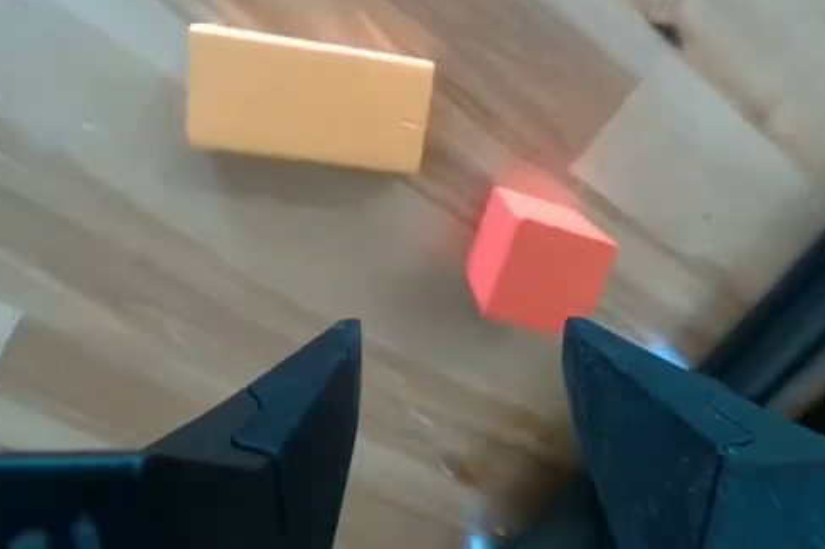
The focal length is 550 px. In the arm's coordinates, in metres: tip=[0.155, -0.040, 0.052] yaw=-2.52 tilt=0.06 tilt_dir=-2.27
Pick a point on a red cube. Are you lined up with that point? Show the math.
Red cube: pixel (542, 258)
Where the gripper would land: (438, 232)
Gap right in the picture ≈ 0.025 m
Gap up in the picture ≈ 0.003 m
Picture right, in the arm's axes = (cos(yaw), sin(yaw)) = (cos(-2.52), sin(-2.52)) = (-0.813, -0.582)
Picture up, in the arm's axes = (-sin(yaw), cos(yaw)) = (0.582, -0.813)
Move = gap right × picture right + gap up × picture up = 0.025 × (-0.813, -0.582) + 0.003 × (0.582, -0.813) = (-0.019, -0.017) m
Goal = tip + move = (0.155, -0.040) + (-0.019, -0.017) = (0.136, -0.057) m
Distance to move = √((-0.019)² + (-0.017)²) = 0.025 m
Lined up (within 0.02 m)? 0.025 ≥ 0.02, so no
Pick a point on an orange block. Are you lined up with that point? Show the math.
Orange block: pixel (308, 98)
Where the gripper would land: (438, 232)
Gap right in the picture ≈ -0.036 m
Gap up in the picture ≈ 0.043 m
Picture right, in the arm's axes = (cos(yaw), sin(yaw)) = (cos(-2.52), sin(-2.52)) = (-0.813, -0.582)
Picture up, in the arm's axes = (-sin(yaw), cos(yaw)) = (0.582, -0.813)
Move = gap right × picture right + gap up × picture up = -0.036 × (-0.813, -0.582) + 0.043 × (0.582, -0.813) = (0.054, -0.014) m
Goal = tip + move = (0.155, -0.040) + (0.054, -0.014) = (0.209, -0.054) m
Distance to move = √(0.054² + (-0.014)²) = 0.056 m
Lined up (within 0.02 m)? 0.056 ≥ 0.02, so no
